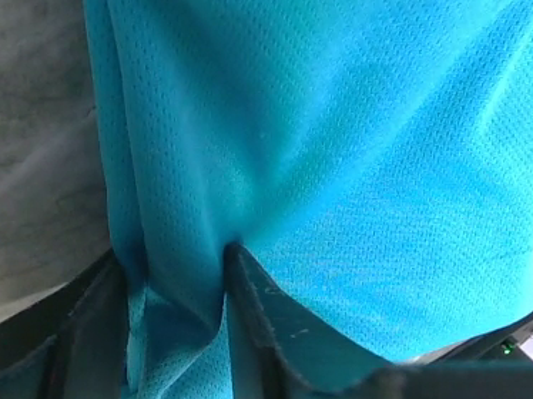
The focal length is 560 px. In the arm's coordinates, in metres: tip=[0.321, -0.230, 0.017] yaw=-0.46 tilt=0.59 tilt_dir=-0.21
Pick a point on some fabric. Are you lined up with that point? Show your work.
Fabric: pixel (374, 57)
Going straight down, the gripper lands at: (176, 255)
Offset right in the picture ≈ 0.039 m
Offset up in the picture ≈ 0.056 m
Picture right, in the arm's axes = (cos(yaw), sin(yaw)) = (cos(-0.46), sin(-0.46)) = (0.896, -0.444)
Picture up, in the arm's axes = (-sin(yaw), cos(yaw)) = (0.444, 0.896)
Move = offset right × picture right + offset up × picture up = 0.039 × (0.896, -0.444) + 0.056 × (0.444, 0.896) = (0.060, 0.033) m
Goal = tip + move = (0.321, -0.230) + (0.060, 0.033) = (0.381, -0.197) m
Length of the move = √(0.060² + 0.033²) = 0.068 m
Lined up (within 0.02 m)? 0.068 ≥ 0.02, so no
